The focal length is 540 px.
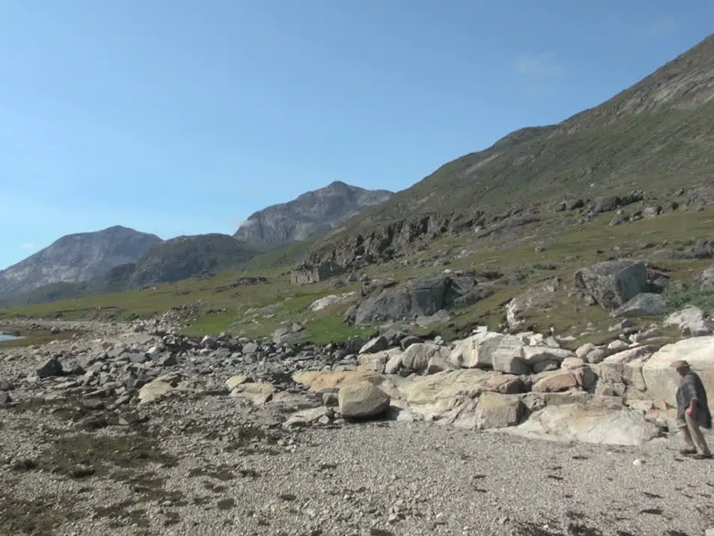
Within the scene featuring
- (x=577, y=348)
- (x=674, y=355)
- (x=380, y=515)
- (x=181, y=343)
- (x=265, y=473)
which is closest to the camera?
(x=380, y=515)

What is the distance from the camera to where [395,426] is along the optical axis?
24.3 metres

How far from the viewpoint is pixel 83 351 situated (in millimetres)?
61170

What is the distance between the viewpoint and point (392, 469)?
18368 mm

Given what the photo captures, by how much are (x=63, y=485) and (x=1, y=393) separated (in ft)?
71.8

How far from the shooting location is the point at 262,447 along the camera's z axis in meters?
21.3

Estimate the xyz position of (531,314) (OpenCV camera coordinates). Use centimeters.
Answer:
(1196, 324, 3827)

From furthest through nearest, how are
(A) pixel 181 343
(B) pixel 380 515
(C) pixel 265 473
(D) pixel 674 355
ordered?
1. (A) pixel 181 343
2. (D) pixel 674 355
3. (C) pixel 265 473
4. (B) pixel 380 515

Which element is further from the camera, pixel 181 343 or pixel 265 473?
pixel 181 343

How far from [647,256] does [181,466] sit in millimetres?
45589

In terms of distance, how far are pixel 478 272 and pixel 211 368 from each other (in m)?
28.3

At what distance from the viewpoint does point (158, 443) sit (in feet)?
72.4

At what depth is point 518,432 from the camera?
875 inches

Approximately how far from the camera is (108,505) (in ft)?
51.1

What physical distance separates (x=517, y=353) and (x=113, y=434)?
1971 centimetres

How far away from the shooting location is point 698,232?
61.3 metres

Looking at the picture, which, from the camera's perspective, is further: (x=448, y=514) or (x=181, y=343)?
(x=181, y=343)

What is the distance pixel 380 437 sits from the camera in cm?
2247

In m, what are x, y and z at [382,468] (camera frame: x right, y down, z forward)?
(0.84, 6.86, 18.45)

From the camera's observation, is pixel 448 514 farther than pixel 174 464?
No

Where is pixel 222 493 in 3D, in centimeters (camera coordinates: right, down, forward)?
(-425, 709, 1650)

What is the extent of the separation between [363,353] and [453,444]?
17850 mm

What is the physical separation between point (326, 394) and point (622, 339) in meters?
15.3
